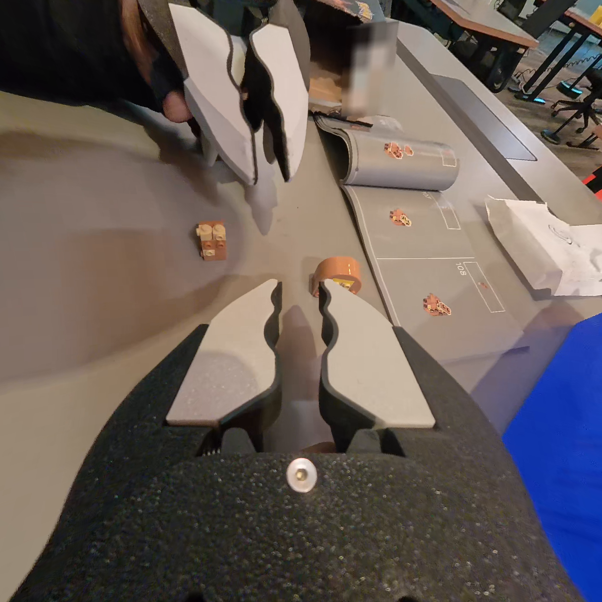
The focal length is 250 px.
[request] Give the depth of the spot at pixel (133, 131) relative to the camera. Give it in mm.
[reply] 232
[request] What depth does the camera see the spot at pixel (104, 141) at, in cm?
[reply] 21.8
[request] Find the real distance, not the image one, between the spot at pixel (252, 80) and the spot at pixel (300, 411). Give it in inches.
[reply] 8.2
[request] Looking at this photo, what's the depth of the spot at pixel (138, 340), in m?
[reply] 0.151
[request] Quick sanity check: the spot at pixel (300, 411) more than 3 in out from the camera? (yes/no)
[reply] Yes
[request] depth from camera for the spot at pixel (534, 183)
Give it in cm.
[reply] 37.3
